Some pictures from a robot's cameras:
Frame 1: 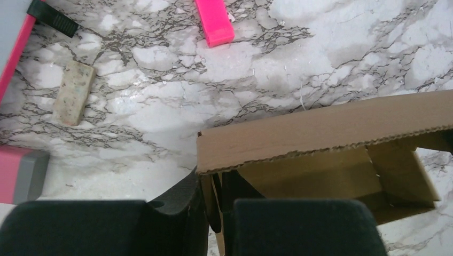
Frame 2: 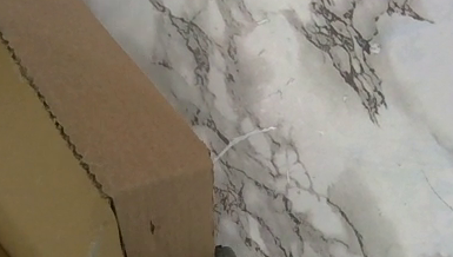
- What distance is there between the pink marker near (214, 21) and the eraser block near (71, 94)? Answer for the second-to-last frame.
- 0.139 meters.
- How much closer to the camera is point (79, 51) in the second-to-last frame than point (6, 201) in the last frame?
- 0.075 meters.
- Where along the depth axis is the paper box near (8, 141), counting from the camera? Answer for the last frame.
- 0.281 meters.
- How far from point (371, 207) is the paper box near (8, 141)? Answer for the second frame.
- 0.198 meters.
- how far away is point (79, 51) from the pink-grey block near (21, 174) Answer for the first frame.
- 0.112 meters.
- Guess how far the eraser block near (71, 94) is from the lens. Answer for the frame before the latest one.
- 0.193 meters.
